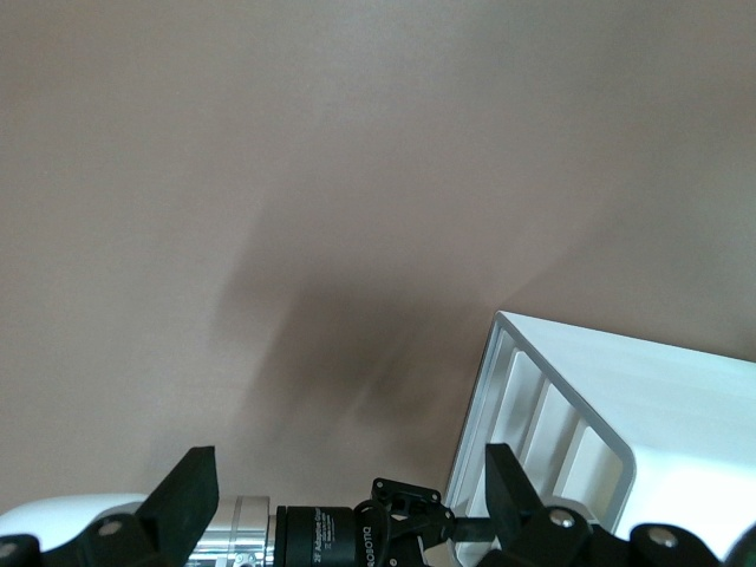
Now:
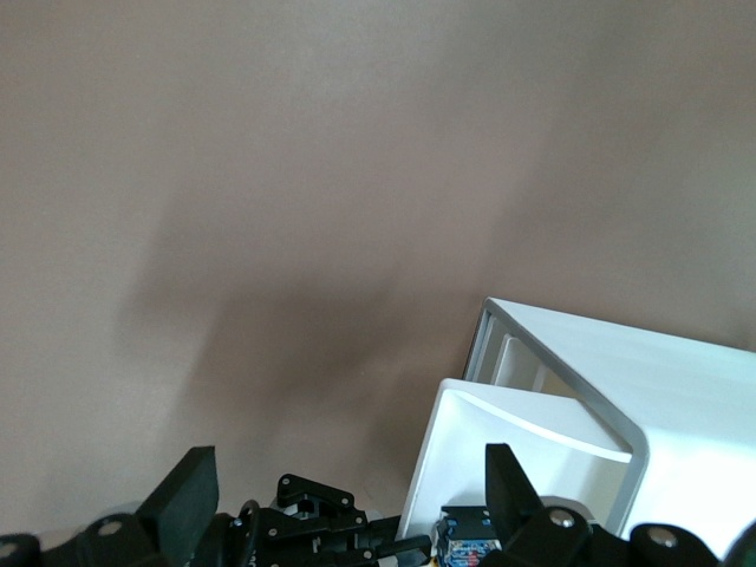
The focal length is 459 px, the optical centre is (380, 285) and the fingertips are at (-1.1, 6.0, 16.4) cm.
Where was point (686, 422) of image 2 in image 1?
[670, 437]
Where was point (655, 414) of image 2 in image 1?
[640, 428]
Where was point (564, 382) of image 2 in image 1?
[562, 395]
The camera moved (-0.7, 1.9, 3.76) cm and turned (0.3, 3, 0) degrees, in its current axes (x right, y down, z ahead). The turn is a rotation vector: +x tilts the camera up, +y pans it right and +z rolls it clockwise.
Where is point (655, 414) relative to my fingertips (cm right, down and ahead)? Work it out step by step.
Same point in image 1: (640, 428)
Lens distortion: small
Without the rotation = (640, 428) rotated by (-0.3, -3, 0) degrees = (610, 427)
Disparity in x = 610 - 655 = -45 px
Pixels from centre = 610 - 380 = 230 px
Depth = (focal length * move right - pixels from centre * move ahead) / disparity = (459 * (-0.7) - 230 * 3.76) / (-45) = (-321.3 - 864.8) / (-45) = -1186.1 / (-45) = 26.4 cm
Right of the camera: about 16.0 cm
Down from the camera: about 7.5 cm
From the fingertips = (right, down, depth) - fingertips = (16.0, 7.5, 26.4) - (-1.1, 6.0, 16.4) = (17.1, 1.5, 10.0) cm
Would the fingertips close on that exact spot? no
